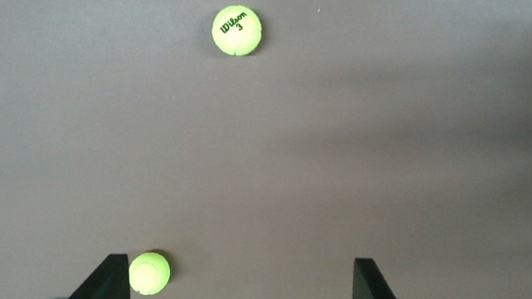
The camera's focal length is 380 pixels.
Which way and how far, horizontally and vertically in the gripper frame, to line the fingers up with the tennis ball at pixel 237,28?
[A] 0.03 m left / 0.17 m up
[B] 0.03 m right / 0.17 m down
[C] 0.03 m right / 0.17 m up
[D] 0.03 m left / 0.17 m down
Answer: A
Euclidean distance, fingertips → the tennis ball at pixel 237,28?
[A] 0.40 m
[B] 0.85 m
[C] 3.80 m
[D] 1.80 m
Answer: A
